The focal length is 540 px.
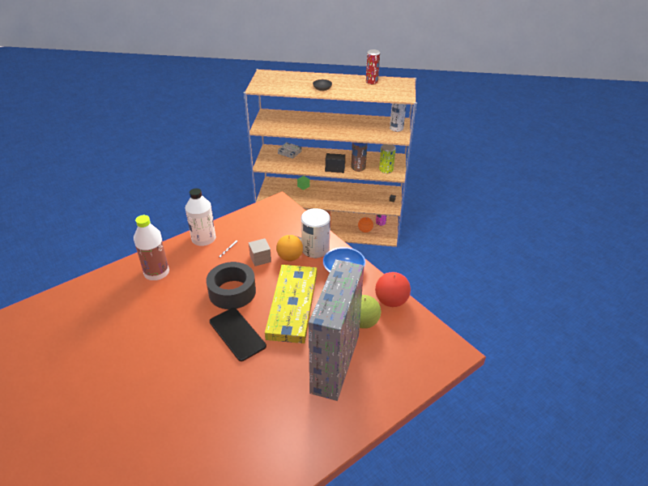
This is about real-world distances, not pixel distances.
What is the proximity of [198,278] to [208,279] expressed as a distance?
8.2 cm

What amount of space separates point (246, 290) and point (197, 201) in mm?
281

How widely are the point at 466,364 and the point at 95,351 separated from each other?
0.80 metres

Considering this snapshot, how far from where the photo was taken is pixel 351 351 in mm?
1127

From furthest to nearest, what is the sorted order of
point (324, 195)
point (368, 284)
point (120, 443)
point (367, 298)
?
point (324, 195) → point (368, 284) → point (367, 298) → point (120, 443)

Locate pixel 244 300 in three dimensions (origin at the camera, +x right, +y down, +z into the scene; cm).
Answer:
(-18.6, 13.3, 124.5)

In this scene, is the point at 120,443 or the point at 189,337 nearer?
the point at 120,443

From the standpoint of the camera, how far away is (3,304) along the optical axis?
2322 millimetres

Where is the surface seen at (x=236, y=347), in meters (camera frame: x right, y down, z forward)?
(-0.190, 0.225, 1.155)

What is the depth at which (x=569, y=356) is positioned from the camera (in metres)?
2.13

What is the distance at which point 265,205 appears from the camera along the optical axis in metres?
1.56

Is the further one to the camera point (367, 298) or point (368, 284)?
point (368, 284)

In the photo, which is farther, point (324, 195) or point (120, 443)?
point (324, 195)

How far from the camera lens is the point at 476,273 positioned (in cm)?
249.7

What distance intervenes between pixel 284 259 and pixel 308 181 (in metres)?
1.34

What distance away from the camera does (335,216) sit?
2.81 metres

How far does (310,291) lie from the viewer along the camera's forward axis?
1.26m

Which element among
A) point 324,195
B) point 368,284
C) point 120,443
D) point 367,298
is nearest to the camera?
point 120,443

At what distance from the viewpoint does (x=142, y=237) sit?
124.2 centimetres

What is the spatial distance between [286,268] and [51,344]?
54.8cm

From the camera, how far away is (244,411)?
3.432ft

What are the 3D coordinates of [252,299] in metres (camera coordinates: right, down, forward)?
(-0.170, 0.134, 1.271)

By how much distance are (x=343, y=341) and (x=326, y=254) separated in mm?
403
